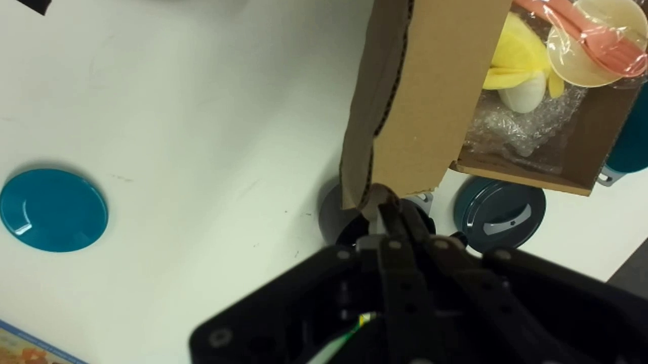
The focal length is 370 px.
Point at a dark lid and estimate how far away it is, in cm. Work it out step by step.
Pixel: (498, 215)
Edge pixels: (453, 210), (540, 225)
Size in pixels = √((540 − 453)² + (225 − 210)²) = 88 px
Real size ≈ 11.5 cm
Depth = focal length × real size ÷ size in pixels = 370 × 11.5 ÷ 88 = 48.4 cm
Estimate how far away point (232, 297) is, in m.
0.48
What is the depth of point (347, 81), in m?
0.40
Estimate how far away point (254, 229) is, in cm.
45.3
